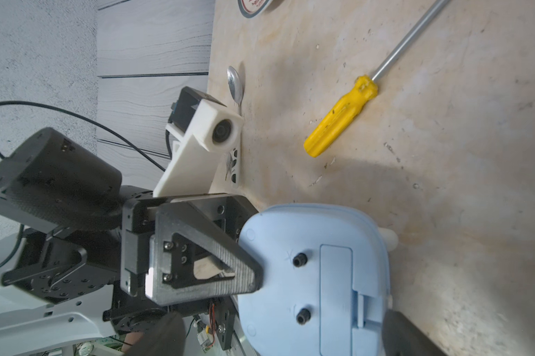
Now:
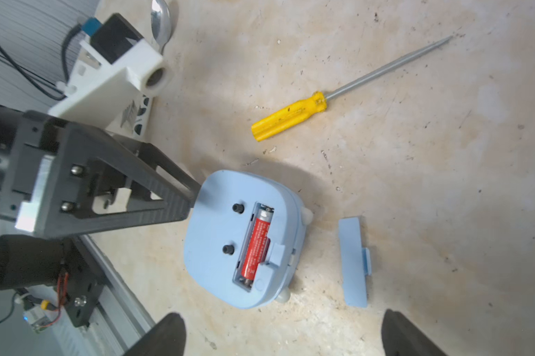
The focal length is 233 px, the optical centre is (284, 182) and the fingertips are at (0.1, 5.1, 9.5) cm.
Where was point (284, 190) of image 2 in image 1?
[349, 214]
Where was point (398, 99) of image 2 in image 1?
[477, 29]
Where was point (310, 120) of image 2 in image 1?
[363, 112]
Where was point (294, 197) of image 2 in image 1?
[365, 219]
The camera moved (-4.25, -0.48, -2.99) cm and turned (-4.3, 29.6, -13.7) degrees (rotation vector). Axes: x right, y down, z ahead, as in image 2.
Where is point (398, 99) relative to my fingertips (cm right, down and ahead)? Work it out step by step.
Match in image 1: (477, 29)
Lens distortion: small
Without the rotation = (477, 29) rotated by (4.3, -29.6, 13.7) degrees = (353, 73)
Shift in x = 353 - 398 = -45 px
Pixels from centre = 353 - 284 = 69 px
Depth = (focal length · move right - pixels from centre · move ahead) / shift = (233 · (-4.25) - 69 · (-2.99)) / (-45) = (-990.25 - (-206.31)) / (-45) = -783.94 / (-45) = 17.4 cm
Right of the camera ≈ 8.5 cm
Down from the camera ≈ -5.8 cm
From the fingertips = (right, down, depth) - fingertips = (8.5, -5.8, 17.4) - (0.1, 5.1, 9.5) = (8.4, -10.9, 7.9) cm
Between the fingers? no
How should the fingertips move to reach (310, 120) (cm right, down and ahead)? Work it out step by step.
Match in image 1: (363, 112)
Lens distortion: small
Without the rotation = (363, 112) rotated by (4.3, -29.6, 13.7) degrees = (257, 103)
Shift in x = 257 - 310 = -53 px
Pixels from centre = 257 - 284 = -27 px
Depth = (focal length · move right - pixels from centre · move ahead) / shift = (233 · (-4.25) - (-27) · (-2.99)) / (-53) = (-990.25 - 80.73) / (-53) = -1070.98 / (-53) = 20.2 cm
Right of the camera ≈ 2.3 cm
Down from the camera ≈ -5.0 cm
From the fingertips = (right, down, depth) - fingertips = (2.3, -5.0, 20.2) - (0.1, 5.1, 9.5) = (2.2, -10.1, 10.7) cm
Between the fingers? no
